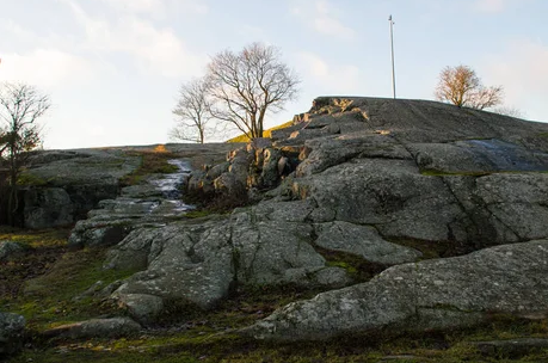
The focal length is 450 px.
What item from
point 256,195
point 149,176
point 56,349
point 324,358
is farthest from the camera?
point 149,176

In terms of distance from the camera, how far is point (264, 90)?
217ft

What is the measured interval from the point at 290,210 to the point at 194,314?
6664mm

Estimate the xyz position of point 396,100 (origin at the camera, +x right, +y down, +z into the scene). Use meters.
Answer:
(9.57, -6.27, 34.79)

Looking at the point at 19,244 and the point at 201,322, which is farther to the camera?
the point at 19,244

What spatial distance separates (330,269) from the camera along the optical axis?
1442 centimetres

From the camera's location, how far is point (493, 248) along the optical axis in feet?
44.1

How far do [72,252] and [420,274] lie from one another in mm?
15873

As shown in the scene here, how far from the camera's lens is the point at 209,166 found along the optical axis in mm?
34870

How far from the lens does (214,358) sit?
9599mm

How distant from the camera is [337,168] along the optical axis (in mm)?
21174

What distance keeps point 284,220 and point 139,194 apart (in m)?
17.6

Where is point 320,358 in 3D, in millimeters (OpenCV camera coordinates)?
(945, 3580, 9117)

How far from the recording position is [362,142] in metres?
24.2

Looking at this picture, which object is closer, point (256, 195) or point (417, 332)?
point (417, 332)

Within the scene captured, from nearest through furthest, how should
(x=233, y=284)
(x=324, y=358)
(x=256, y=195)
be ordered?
1. (x=324, y=358)
2. (x=233, y=284)
3. (x=256, y=195)

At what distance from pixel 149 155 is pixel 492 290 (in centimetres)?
4407

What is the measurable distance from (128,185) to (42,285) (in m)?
18.2

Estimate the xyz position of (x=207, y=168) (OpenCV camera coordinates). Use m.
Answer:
(-4.94, -0.93, 34.34)

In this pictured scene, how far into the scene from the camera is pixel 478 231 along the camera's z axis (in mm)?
16798

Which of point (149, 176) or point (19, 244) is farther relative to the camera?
point (149, 176)

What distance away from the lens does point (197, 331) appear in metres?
11.5

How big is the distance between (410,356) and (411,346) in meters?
0.84
